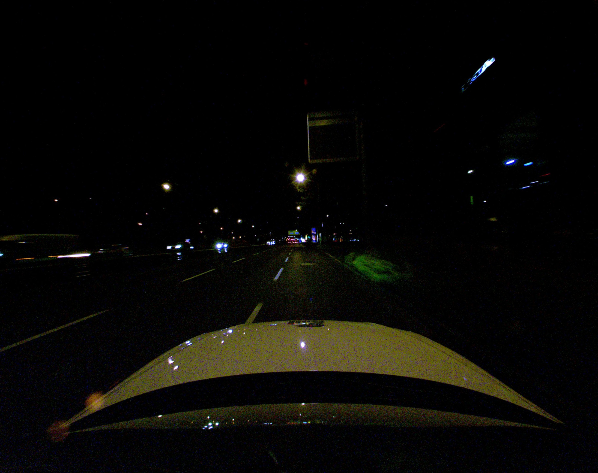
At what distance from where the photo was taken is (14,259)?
678 inches

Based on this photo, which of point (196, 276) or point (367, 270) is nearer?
point (367, 270)

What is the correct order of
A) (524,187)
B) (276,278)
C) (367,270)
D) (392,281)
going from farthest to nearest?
(524,187), (276,278), (367,270), (392,281)

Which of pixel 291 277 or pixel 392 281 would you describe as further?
pixel 291 277

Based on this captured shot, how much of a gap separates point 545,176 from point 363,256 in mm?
12005

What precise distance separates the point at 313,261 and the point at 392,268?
6737 mm

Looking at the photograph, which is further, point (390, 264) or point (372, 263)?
point (372, 263)

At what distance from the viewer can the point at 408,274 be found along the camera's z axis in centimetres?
558

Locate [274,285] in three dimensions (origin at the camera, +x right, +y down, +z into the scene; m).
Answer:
(-0.91, 1.56, 7.03)

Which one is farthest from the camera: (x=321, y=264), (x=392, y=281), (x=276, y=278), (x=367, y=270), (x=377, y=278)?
(x=321, y=264)

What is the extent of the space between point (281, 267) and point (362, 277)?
445cm

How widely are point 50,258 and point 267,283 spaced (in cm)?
2440

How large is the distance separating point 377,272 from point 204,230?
263 feet

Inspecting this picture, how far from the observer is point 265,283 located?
7.18 meters

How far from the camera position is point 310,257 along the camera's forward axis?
642 inches

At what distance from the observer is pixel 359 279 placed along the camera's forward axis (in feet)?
25.7

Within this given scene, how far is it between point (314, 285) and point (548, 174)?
14709 millimetres

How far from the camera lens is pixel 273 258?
16174 millimetres

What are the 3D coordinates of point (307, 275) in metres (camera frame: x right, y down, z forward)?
(0.18, 1.56, 8.75)

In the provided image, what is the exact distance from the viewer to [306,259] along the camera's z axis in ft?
48.1

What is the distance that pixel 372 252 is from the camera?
33.3 ft

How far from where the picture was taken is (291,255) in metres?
18.2

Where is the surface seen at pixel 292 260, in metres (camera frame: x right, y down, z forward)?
(-0.67, 1.60, 14.61)
